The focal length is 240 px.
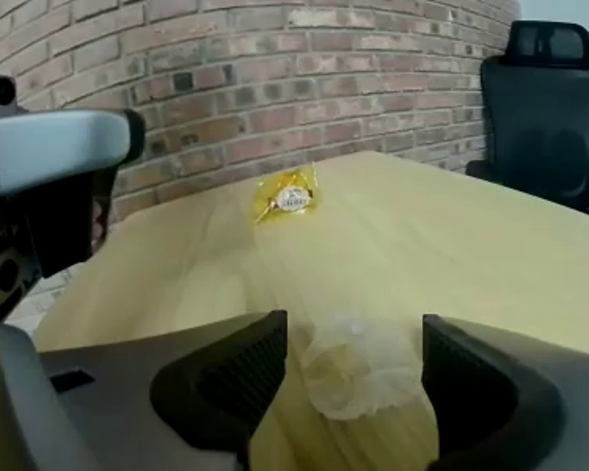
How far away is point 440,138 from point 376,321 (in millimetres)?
768

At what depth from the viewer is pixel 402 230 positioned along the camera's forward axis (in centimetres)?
22.6

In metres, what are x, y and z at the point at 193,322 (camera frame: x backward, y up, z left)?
(-0.191, -0.071, 0.082)

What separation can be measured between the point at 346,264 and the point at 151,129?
0.524 meters

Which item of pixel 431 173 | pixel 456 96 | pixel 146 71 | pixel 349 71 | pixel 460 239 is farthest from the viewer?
pixel 456 96

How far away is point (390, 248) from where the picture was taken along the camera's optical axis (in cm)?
20.6

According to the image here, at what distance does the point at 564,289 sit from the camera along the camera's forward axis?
0.328 ft

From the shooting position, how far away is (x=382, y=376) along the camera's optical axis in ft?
0.380

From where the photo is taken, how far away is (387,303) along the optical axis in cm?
15.6

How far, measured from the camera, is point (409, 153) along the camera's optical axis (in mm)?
650

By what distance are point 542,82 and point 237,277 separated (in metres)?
1.068

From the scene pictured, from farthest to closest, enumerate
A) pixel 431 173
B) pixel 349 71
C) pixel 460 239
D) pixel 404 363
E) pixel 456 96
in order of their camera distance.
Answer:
pixel 456 96, pixel 349 71, pixel 431 173, pixel 460 239, pixel 404 363

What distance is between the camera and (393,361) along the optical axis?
121 mm

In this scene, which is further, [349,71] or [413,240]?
[349,71]

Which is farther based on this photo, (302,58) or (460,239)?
(302,58)

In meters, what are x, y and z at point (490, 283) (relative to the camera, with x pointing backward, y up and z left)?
(-0.135, -0.040, -0.138)

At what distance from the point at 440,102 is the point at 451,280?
72.6 centimetres

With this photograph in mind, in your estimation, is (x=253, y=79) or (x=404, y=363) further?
(x=253, y=79)

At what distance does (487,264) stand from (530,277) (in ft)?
0.114

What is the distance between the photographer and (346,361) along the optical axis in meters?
0.131

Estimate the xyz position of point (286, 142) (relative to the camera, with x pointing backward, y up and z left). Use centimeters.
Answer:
(-55.9, 22.7, 2.5)

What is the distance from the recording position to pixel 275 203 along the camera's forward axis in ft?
1.009

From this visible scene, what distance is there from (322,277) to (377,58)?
0.613 metres
